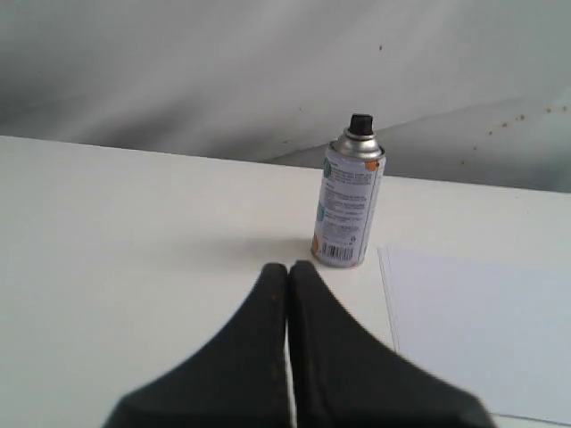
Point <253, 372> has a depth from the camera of 2.7in.
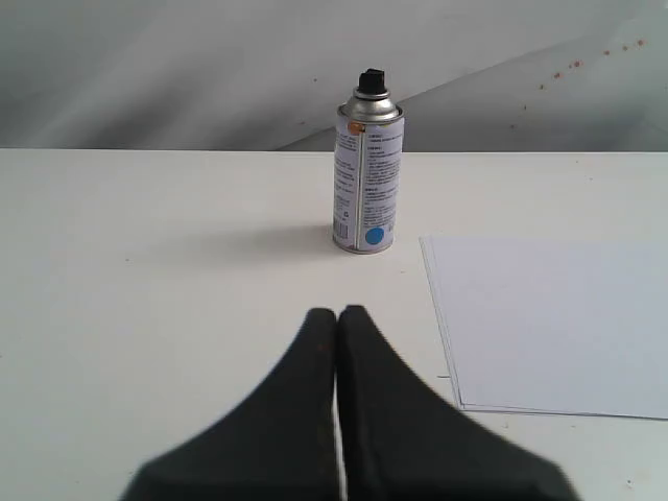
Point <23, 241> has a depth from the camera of 19.7in.
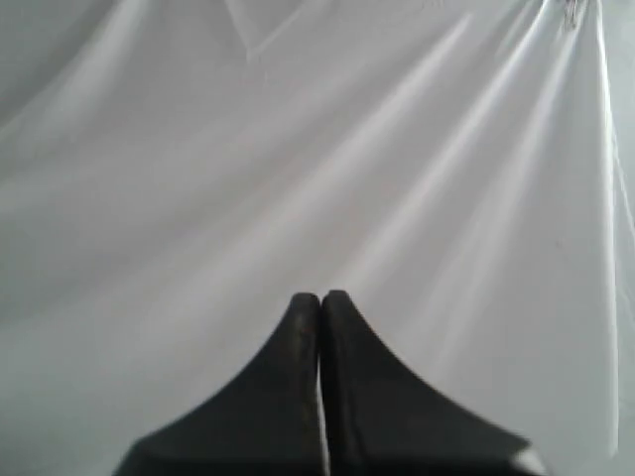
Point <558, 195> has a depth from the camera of 30.5in.
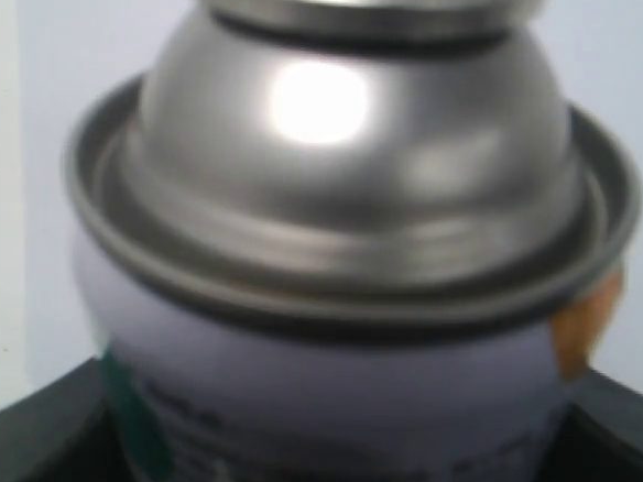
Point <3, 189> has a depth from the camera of 7.4in.
